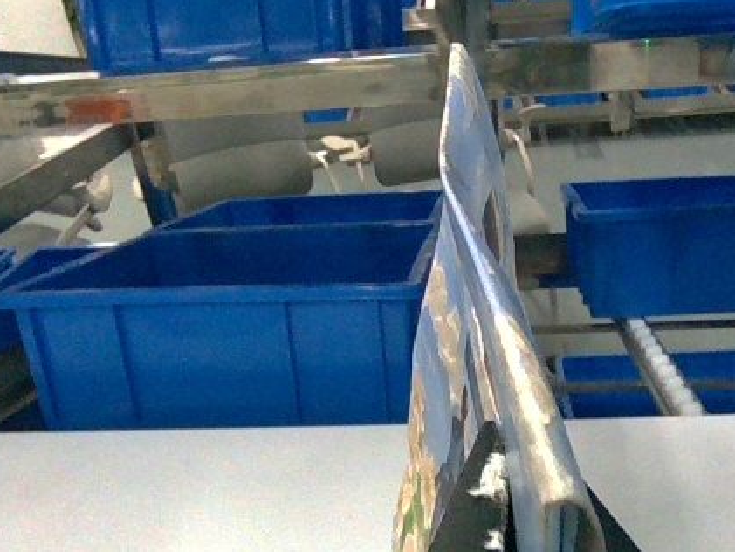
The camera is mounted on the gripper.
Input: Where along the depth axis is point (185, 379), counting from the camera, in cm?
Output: 78.8 centimeters
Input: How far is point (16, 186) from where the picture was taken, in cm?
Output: 110.5 centimeters
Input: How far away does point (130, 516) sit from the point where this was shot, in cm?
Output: 63.4 centimeters
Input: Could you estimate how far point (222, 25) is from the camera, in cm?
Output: 83.2 centimeters
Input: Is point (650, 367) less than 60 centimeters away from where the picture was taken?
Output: no
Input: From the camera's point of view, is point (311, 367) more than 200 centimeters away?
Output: no
